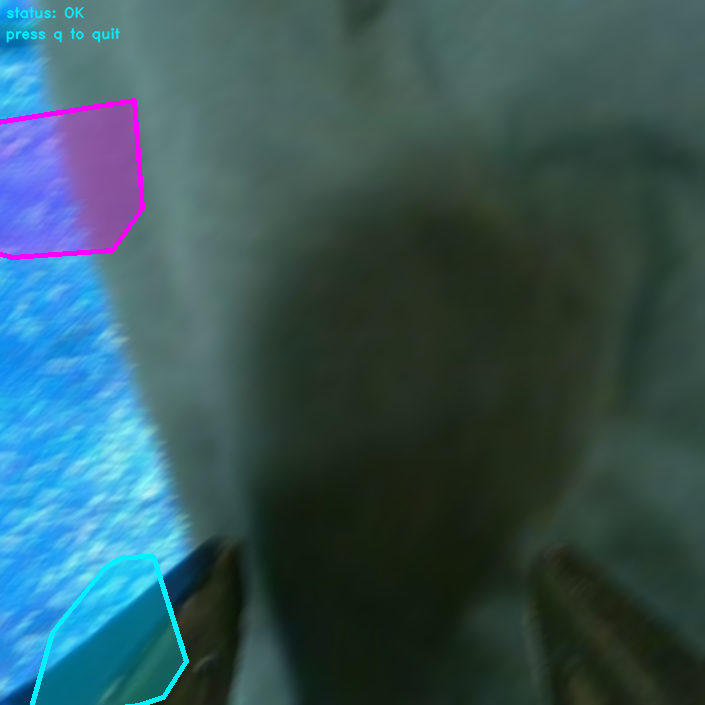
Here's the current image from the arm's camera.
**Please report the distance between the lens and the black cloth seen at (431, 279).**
The camera is 12.4 centimeters from the black cloth seen at (431, 279).

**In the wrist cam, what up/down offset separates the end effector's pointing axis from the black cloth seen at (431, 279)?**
2.9 centimeters up.

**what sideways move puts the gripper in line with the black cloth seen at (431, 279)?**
From here, 0.9 centimeters right.

